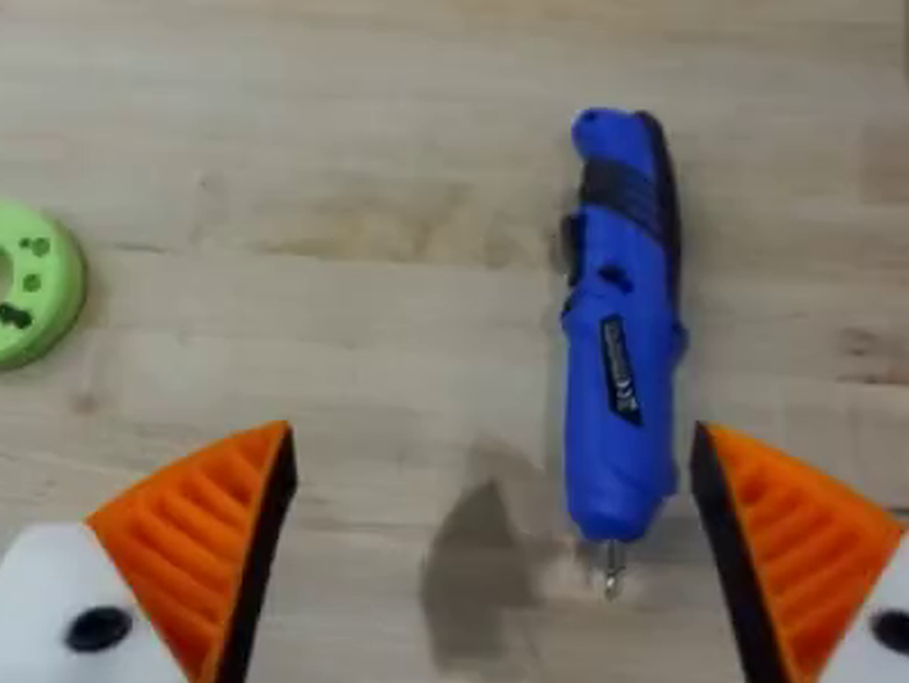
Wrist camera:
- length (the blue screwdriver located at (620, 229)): 201 millimeters
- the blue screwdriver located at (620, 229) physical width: 51 millimeters
